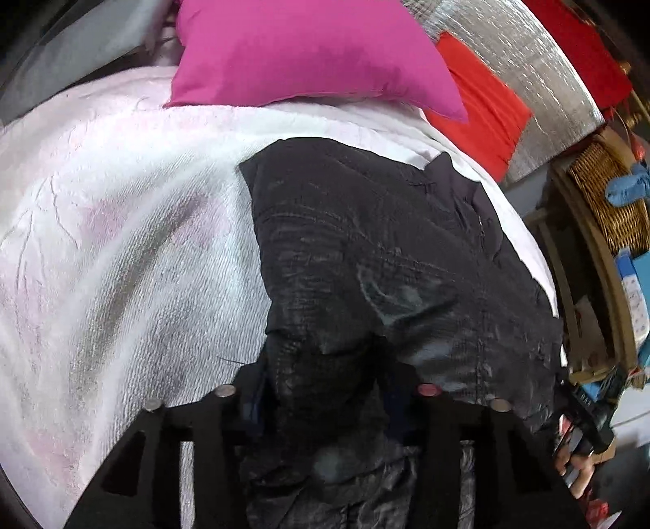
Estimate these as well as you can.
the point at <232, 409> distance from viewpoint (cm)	7.1
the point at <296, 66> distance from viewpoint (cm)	16.6
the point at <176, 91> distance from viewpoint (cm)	15.4
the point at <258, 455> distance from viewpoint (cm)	8.1
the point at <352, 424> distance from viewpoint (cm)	9.8
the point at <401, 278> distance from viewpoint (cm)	13.6
